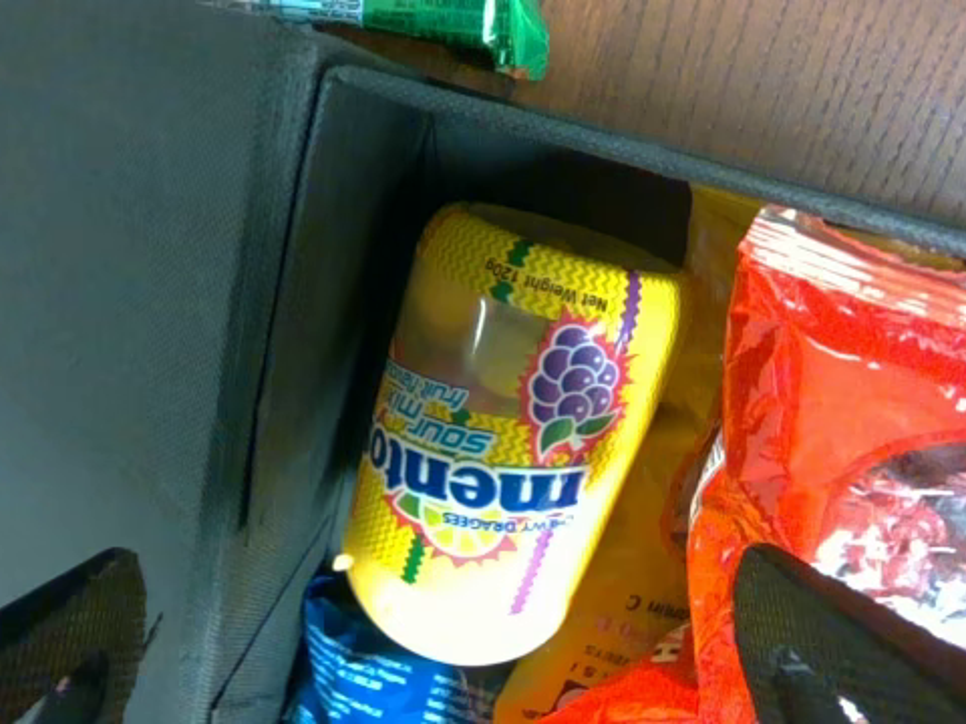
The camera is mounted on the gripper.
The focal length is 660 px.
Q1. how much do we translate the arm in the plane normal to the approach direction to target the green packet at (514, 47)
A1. Right by 1.7 centimetres, then up by 7.4 centimetres.

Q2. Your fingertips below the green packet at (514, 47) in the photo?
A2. Yes.

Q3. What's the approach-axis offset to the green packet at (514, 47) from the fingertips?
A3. 8.1 centimetres.

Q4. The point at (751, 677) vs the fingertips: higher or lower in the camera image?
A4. Lower.

